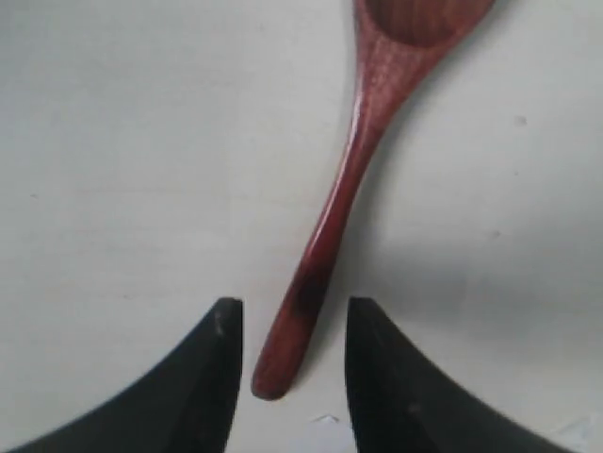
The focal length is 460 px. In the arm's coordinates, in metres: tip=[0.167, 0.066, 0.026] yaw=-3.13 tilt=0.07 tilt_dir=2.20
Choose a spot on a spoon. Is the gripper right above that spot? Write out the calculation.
Spoon: at (402, 35)
Going straight down, the gripper lands at: (293, 270)
Offset right in the image ≈ 0.028 m
Offset up in the image ≈ 0.070 m
Image right, in the arm's axes = (cos(yaw), sin(yaw)) = (cos(-3.13), sin(-3.13)) = (-1.000, -0.012)
Image up, in the arm's axes = (-sin(yaw), cos(yaw)) = (0.012, -1.000)
Move = offset right · image right + offset up · image up = 0.028 · (-1.000, -0.012) + 0.070 · (0.012, -1.000) = (-0.027, -0.070) m
Goal = tip + move = (0.167, 0.066) + (-0.027, -0.070) = (0.140, -0.004) m
Length of the move = √((-0.027)² + (-0.070)²) = 0.075 m
Lined up (within 0.02 m)? 0.075 ≥ 0.02, so no
